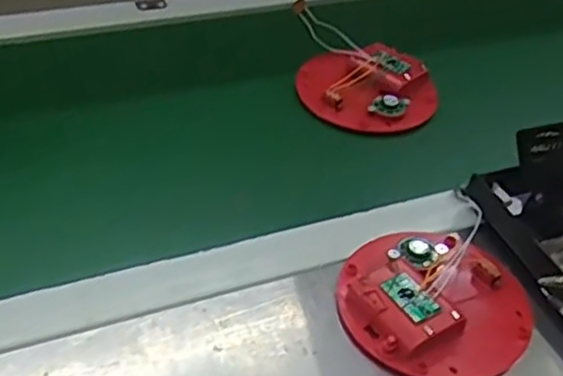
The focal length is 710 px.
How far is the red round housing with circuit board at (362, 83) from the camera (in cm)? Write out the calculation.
Edge pixels: (295, 89), (436, 89)
True size ≈ 12.4 cm
Apparent size = 436 - 295 = 141 px
Depth = focal length · true size / apparent size = 710 · 12.4 / 141 = 62.4 cm
